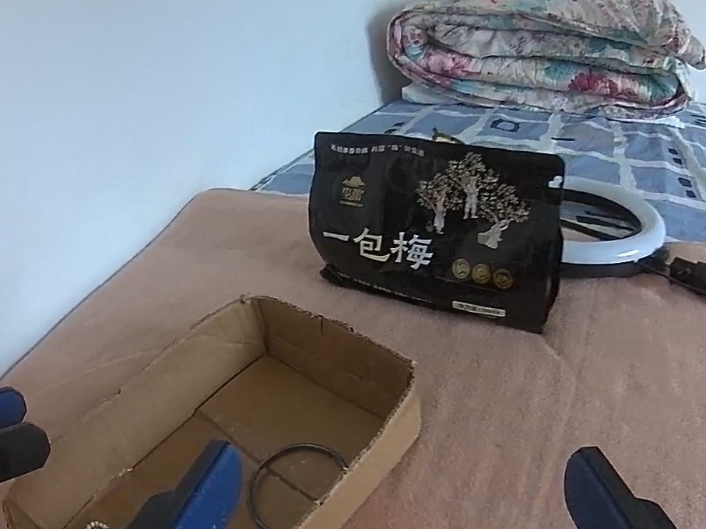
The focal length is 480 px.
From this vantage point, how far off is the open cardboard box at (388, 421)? 25.8 cm, roughly.
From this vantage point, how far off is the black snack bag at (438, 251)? 41.1 cm, roughly.
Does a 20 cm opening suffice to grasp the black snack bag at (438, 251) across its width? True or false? True.
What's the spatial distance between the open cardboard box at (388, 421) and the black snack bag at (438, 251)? Roughly 19.5 cm in a straight line.
